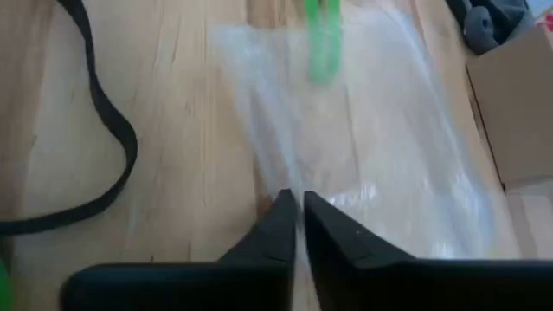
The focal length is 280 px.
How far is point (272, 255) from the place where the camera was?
0.198ft

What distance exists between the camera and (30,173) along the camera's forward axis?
7.1 centimetres

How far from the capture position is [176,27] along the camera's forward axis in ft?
0.337

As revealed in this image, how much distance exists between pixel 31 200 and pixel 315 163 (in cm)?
9.4

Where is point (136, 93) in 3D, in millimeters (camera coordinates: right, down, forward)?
(-45, -20, 90)

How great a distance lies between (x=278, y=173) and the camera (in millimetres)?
110

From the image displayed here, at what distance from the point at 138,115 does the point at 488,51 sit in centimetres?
29.0

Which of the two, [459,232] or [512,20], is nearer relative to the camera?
[459,232]

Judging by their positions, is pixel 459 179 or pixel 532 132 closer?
pixel 459 179

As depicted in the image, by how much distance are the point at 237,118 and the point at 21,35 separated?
0.067 metres

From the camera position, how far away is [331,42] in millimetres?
148

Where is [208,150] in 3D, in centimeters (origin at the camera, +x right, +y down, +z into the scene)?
(-2.4, -0.2, 9.8)

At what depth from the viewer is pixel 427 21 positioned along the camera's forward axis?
0.217 meters

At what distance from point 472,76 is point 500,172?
3.21 inches

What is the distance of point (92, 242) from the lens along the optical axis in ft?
0.245

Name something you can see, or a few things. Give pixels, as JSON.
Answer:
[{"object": "clear plastic bag", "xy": [389, 148]}]

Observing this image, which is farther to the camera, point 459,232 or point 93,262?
point 459,232

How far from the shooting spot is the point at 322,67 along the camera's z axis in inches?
5.51
